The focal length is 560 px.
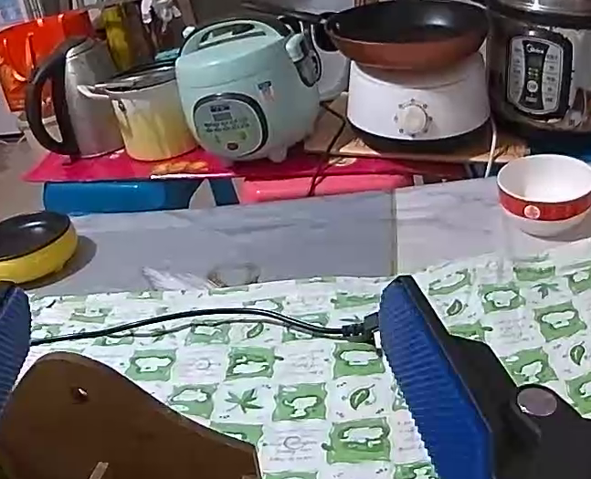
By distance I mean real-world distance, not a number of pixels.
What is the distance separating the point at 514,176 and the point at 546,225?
3.27 inches

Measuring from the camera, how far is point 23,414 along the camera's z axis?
9.36 inches

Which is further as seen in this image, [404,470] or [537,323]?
[537,323]

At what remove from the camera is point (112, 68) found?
3.246ft

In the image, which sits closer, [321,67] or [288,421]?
[288,421]

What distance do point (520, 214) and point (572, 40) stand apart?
29.5 centimetres

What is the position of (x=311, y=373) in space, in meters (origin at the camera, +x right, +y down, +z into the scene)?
(0.016, 0.115, 0.474)

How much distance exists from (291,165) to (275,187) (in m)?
0.05

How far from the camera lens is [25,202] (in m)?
1.93

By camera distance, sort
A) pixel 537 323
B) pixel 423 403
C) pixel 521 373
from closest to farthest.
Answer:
pixel 423 403 < pixel 521 373 < pixel 537 323

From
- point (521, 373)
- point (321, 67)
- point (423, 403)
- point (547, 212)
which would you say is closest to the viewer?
point (423, 403)

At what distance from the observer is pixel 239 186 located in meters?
0.87

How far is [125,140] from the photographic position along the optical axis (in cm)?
97.4

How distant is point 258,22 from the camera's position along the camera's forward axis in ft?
2.69

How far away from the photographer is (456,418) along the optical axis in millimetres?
99

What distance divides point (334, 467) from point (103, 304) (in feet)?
1.12

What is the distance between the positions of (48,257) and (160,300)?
186mm

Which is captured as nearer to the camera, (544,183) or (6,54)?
(544,183)

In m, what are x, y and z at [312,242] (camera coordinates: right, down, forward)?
(0.021, 0.003, 0.684)

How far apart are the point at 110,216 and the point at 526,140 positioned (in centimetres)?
64.4

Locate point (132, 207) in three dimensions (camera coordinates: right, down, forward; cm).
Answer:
(-28.3, -5.3, 95.4)

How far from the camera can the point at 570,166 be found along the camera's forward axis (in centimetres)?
61.2

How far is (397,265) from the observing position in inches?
24.02
